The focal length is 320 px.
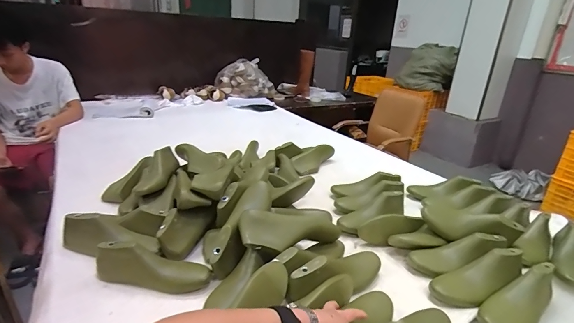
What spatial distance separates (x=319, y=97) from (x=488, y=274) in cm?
216.1

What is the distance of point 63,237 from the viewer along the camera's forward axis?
30.70 inches

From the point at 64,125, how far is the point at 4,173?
39.9 centimetres

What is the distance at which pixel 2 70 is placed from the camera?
1435mm

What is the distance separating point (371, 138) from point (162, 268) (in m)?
2.311

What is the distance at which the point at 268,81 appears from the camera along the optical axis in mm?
2525

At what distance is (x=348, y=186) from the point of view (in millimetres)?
1125

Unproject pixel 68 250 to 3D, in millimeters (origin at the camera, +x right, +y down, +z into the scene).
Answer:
(-531, 216, 782)

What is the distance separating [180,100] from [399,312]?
1.878 metres

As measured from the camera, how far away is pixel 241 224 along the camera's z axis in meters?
0.684

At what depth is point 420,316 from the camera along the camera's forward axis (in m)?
0.613

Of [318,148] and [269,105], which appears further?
[269,105]

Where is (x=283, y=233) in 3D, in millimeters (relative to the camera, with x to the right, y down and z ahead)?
(-8, 162, 720)

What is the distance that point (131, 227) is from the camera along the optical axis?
797mm

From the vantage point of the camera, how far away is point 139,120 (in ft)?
5.828

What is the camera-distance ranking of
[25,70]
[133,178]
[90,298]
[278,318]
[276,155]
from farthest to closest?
[25,70] > [276,155] > [133,178] > [90,298] > [278,318]

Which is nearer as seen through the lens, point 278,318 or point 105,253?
point 278,318

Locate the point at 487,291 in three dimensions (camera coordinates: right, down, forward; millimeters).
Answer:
(425, 276, 682)

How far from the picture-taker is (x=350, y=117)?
8.759ft

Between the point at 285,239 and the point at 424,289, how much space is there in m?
0.341

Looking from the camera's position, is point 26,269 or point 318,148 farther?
point 26,269

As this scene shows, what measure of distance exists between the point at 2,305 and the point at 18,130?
3.050 ft

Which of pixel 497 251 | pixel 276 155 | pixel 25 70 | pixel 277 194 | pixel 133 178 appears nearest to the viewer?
pixel 497 251
